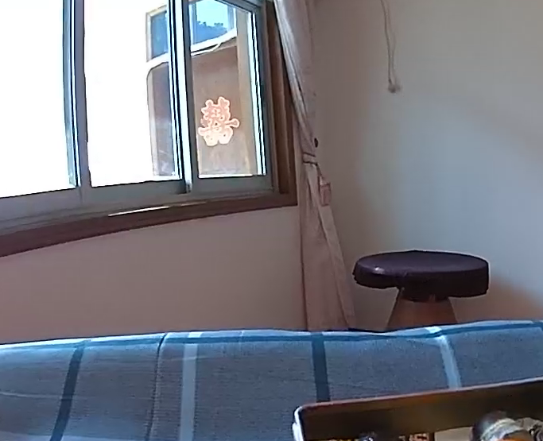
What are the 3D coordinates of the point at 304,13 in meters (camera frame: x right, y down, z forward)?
(0.165, -1.070, 2.331)

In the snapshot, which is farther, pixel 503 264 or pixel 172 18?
pixel 503 264

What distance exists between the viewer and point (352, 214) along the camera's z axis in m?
2.660

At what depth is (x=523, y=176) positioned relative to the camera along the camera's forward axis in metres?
2.203

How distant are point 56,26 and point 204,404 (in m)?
1.505

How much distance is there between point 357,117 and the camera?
2.607 metres

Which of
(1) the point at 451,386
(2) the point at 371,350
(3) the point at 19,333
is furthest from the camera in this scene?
(3) the point at 19,333

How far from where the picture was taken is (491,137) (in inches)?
89.41

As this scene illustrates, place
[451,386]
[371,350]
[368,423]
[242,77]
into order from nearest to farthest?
[368,423], [451,386], [371,350], [242,77]

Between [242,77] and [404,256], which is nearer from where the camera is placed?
[404,256]

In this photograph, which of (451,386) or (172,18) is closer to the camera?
(451,386)

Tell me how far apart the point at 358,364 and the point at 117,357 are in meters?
0.203

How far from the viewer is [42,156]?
4.596 feet

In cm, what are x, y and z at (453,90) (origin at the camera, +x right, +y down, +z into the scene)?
(92.1, -71.3, 234.5)

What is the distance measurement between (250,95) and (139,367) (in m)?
2.137

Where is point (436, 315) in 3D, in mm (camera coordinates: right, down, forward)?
(717, 390, 1990)

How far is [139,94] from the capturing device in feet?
5.800

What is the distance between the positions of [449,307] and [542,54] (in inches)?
54.54

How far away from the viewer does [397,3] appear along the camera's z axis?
243.3 cm

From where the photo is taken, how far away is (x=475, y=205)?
234.0 cm

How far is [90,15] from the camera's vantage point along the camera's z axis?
61.30 inches

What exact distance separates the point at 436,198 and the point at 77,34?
6.056 feet

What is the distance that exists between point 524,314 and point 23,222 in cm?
227.6
